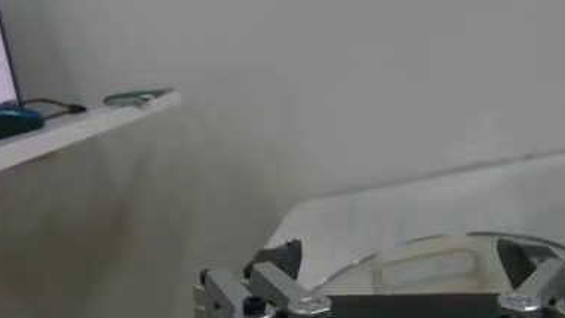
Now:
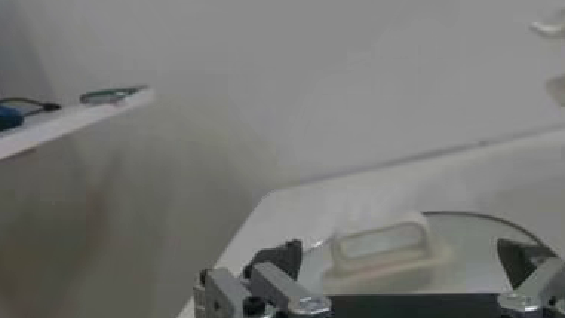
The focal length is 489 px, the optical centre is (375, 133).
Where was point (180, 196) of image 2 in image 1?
[205, 204]
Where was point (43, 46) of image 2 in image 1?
[71, 46]
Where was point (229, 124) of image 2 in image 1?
[257, 129]
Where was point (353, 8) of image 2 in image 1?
[392, 9]
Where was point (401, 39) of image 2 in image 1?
[442, 42]
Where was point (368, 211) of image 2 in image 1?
[406, 228]
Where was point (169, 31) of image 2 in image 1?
[198, 32]
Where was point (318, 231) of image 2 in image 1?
[351, 248]
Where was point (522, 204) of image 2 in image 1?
out of view
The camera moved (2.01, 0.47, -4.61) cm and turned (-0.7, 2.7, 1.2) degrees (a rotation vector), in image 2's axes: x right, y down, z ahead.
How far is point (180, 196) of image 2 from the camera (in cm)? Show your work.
In image 1: (205, 204)
Lens distortion: small
Corrected for the turn = (205, 204) rotated by (0.7, -2.7, -1.2) degrees = (181, 203)
Disparity in y = 203 − 196 = 7 px, too small to triangulate
Depth by eye ≈ 82.8 cm
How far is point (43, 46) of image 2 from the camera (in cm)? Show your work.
In image 1: (71, 46)
Lens distortion: small
Corrected for the turn = (71, 46) rotated by (0.7, -2.7, -1.2) degrees = (35, 44)
Disparity in x = 35 − 43 = -8 px, too small to triangulate
Depth by eye ≈ 77.9 cm
